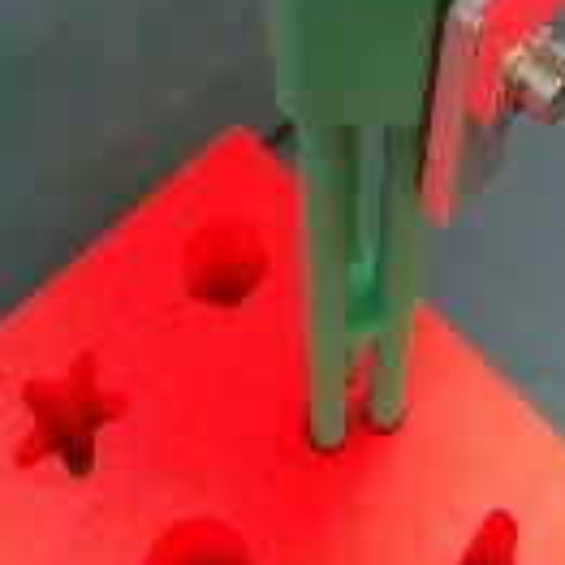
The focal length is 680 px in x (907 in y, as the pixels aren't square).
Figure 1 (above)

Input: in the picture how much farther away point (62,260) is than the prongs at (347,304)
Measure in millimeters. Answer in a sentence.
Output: Point (62,260) sits deeper in the scene than the prongs at (347,304), by 133 millimetres.
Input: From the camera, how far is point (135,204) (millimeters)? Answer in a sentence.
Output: The image puts point (135,204) at a depth of 324 millimetres.
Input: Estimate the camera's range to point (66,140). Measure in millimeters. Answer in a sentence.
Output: The image puts point (66,140) at a depth of 308 millimetres.
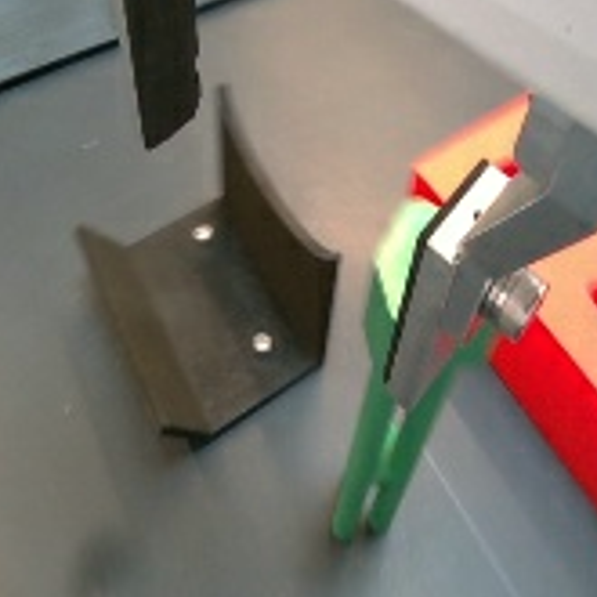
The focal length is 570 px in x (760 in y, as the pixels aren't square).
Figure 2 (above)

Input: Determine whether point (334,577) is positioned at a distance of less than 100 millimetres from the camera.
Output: no
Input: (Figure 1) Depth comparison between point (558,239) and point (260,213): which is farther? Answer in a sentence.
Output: Between point (558,239) and point (260,213), the object deeper in the scene is point (558,239).
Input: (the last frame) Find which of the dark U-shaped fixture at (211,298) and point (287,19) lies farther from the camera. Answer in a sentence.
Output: Of the dark U-shaped fixture at (211,298) and point (287,19), the one sitting further away is point (287,19).
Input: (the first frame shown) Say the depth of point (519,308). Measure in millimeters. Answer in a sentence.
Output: Point (519,308) appears at a camera distance of 316 millimetres.
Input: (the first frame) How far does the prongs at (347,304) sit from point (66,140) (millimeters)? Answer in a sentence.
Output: From point (66,140) to the prongs at (347,304) it is 182 millimetres.
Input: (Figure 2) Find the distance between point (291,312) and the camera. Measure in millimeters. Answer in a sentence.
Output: The distance between the lens and point (291,312) is 338 millimetres.
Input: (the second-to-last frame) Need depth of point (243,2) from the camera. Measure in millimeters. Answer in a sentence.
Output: The camera is separated from point (243,2) by 348 millimetres.
